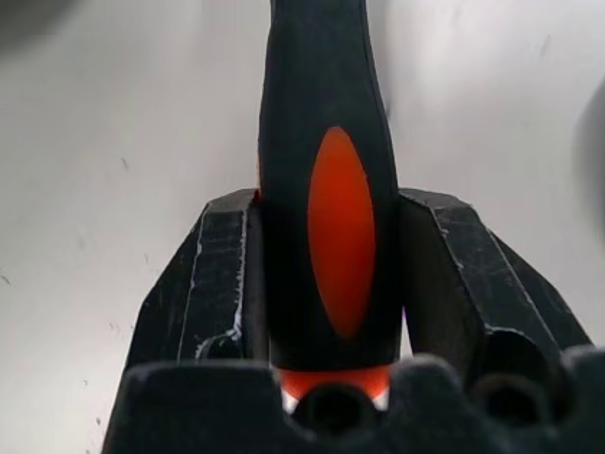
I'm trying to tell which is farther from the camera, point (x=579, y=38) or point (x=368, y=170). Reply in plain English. Point (x=579, y=38) sits farther back.
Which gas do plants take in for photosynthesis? Carbon dioxide
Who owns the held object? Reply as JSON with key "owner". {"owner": "can't tell from the photo"}
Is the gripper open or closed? Closed around an object
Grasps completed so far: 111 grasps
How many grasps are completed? So far, 111 grasps have been completed.
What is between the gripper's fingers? A black and orange handle
